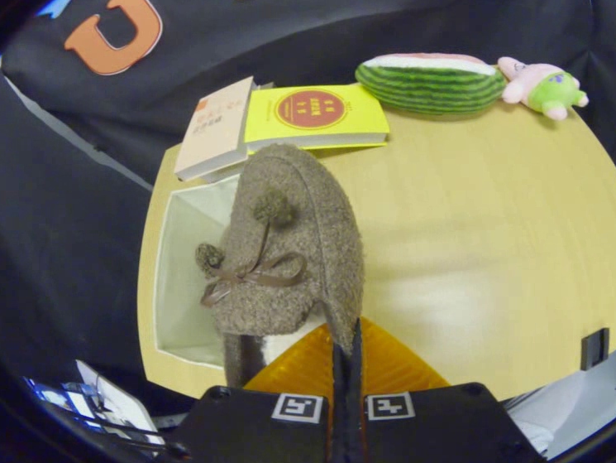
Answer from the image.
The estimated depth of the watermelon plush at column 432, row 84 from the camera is 34.8 cm.
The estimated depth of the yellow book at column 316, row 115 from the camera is 44.4 cm.
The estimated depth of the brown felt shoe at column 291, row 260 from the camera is 12.2 cm.
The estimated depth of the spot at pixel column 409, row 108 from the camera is 43.0 cm.
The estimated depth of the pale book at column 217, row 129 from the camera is 47.6 cm.
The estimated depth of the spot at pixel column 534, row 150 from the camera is 33.7 cm.
